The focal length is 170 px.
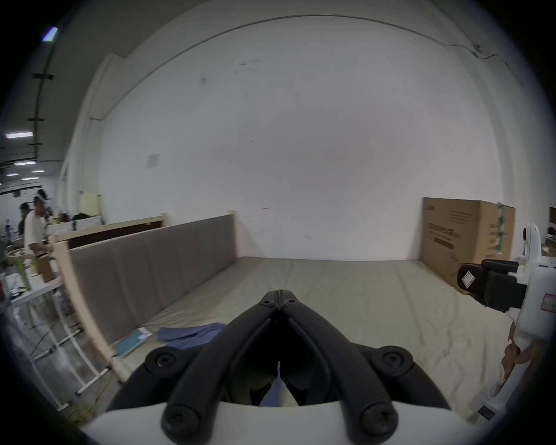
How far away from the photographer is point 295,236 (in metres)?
1.250

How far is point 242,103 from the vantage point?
1191 mm

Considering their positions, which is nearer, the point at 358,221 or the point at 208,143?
the point at 358,221

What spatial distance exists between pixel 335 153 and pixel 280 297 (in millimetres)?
1208

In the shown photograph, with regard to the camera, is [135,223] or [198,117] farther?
[198,117]

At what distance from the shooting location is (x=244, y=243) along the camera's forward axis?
1356 millimetres

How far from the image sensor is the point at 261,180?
1.250 meters

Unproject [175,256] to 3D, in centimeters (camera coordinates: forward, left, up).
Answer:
(68.6, 48.5, -16.1)

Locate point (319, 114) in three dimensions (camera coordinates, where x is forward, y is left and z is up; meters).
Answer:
(1.068, -0.317, 0.822)

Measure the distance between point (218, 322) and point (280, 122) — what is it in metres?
1.333

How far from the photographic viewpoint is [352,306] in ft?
2.025

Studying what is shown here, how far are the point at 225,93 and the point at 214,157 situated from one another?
65.4 centimetres

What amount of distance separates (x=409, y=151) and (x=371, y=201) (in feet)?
1.756

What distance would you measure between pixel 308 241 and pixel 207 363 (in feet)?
4.004

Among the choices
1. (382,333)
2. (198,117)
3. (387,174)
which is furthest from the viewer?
(198,117)

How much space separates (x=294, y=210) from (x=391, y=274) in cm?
81.1

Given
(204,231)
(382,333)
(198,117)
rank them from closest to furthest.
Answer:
(382,333)
(204,231)
(198,117)

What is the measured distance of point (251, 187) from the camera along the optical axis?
1279 millimetres

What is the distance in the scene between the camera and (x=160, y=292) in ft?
1.855

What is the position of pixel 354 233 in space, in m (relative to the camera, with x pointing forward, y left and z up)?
(1.143, -0.564, -0.079)

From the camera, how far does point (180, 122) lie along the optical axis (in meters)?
1.358

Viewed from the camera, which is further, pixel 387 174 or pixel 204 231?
pixel 387 174

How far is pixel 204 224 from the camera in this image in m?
0.919
